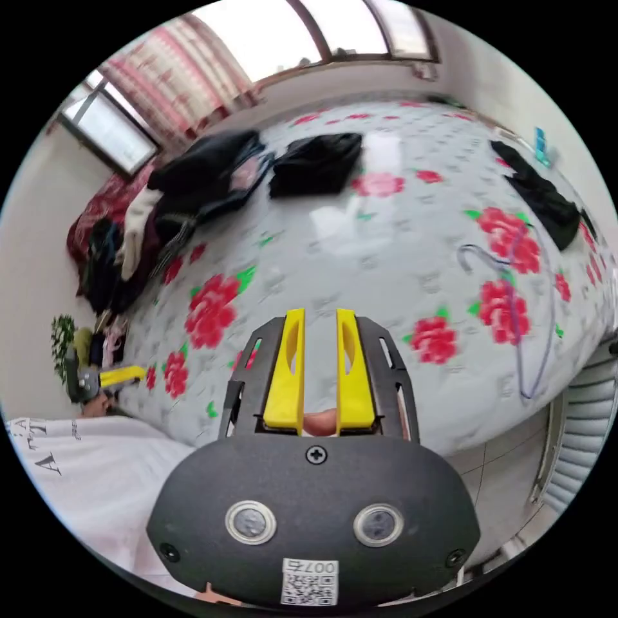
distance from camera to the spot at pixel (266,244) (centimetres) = 40.3
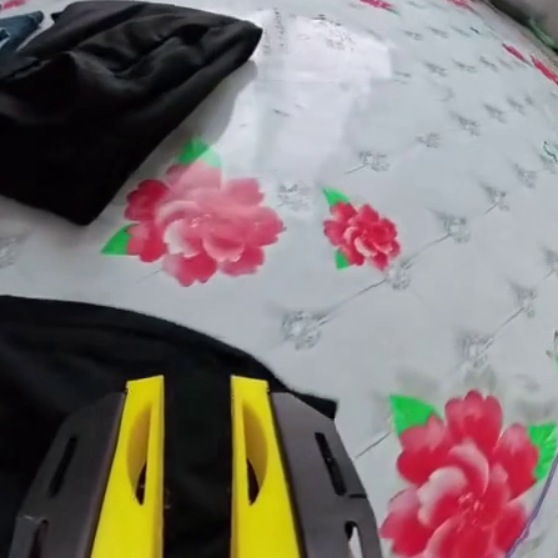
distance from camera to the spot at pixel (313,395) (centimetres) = 26.9
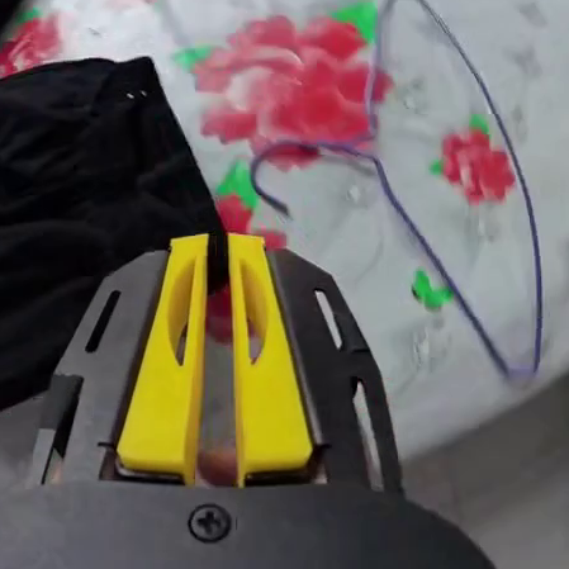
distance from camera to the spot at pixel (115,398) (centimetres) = 6.6
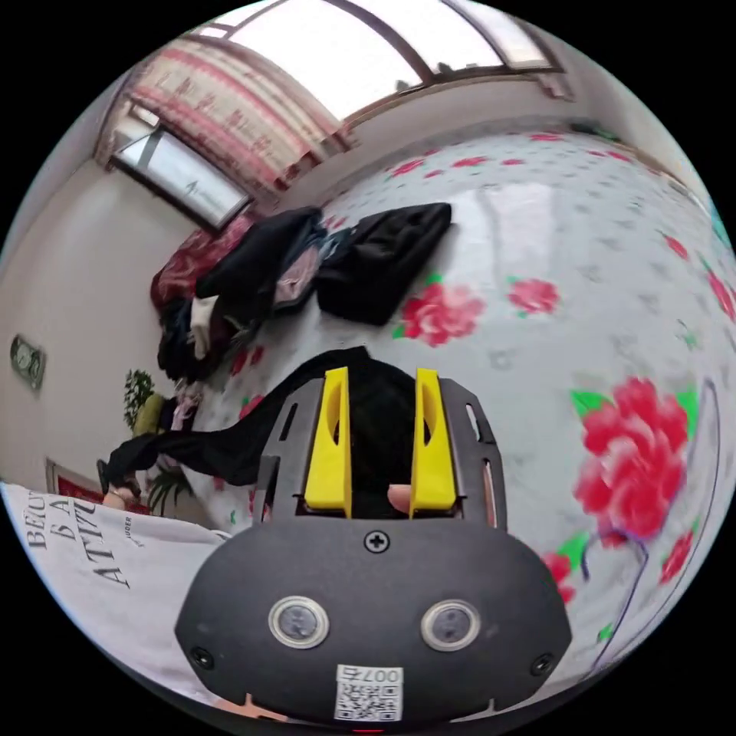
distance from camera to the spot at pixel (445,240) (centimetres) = 39.4
